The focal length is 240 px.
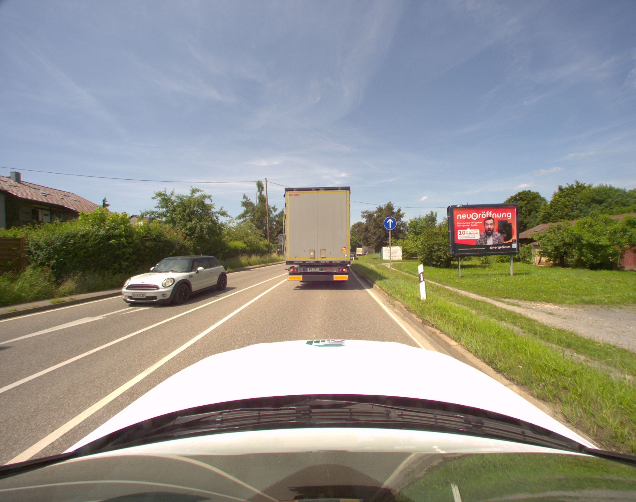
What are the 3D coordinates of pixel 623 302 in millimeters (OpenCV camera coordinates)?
(9817, 1715, 7755)

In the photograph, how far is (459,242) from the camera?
43.5 feet

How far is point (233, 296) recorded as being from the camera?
818cm

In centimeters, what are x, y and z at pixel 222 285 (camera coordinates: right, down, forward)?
(-404, 142, 962)

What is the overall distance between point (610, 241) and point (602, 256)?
3.34 feet

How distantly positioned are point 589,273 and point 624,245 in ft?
21.5

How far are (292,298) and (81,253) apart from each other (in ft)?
27.7

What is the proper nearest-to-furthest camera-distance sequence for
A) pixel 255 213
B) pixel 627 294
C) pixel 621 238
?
pixel 627 294 < pixel 621 238 < pixel 255 213

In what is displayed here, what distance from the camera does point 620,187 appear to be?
35.3 m

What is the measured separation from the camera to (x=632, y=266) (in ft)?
51.7

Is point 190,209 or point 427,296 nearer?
point 427,296

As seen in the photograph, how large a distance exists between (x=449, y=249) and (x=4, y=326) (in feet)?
53.9

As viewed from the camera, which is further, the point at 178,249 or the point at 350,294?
the point at 178,249

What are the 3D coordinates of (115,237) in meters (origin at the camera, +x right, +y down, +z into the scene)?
(-9.03, -0.53, 10.36)

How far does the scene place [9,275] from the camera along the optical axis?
770 centimetres

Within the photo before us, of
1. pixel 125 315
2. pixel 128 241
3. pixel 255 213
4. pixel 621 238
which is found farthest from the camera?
pixel 255 213

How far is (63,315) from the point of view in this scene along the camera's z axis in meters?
5.99

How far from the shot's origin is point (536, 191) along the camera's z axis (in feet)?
164

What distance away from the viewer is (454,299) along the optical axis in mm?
8305

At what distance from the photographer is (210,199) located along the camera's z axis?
17790 millimetres

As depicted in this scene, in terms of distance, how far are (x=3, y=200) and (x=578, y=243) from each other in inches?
1792

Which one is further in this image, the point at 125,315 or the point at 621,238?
the point at 621,238

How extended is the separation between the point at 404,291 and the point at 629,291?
29.4 ft
